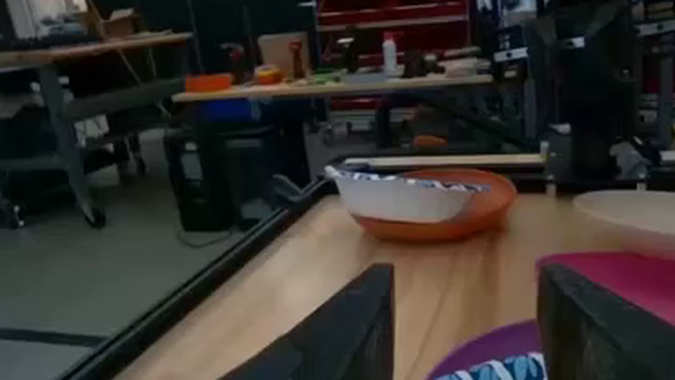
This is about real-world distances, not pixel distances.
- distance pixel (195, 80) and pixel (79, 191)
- roughly 0.97 m
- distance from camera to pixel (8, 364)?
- roughly 2.34 m
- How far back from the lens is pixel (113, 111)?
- roughly 3.98 m
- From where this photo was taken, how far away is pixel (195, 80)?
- roughly 3.65 m
